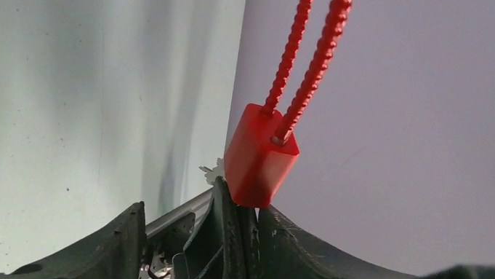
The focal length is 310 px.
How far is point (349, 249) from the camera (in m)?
0.736
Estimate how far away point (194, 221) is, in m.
0.637
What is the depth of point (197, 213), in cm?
66.2
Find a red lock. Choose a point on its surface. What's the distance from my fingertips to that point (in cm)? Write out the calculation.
Where the fingertips would meet: pixel (202, 209), depth ≈ 14.9 cm
Red lock: pixel (260, 161), depth ≈ 12.5 cm
Ahead = object depth − fingertip depth = 12.5 − 14.9 = -2.4 cm
Right of the fingertips ≈ 2.3 cm
Down from the fingertips ≈ -2.2 cm
Total distance = √(ahead² + right² + down²) = √((-2.4)² + 2.3² + (-2.2)²) = 4.0 cm
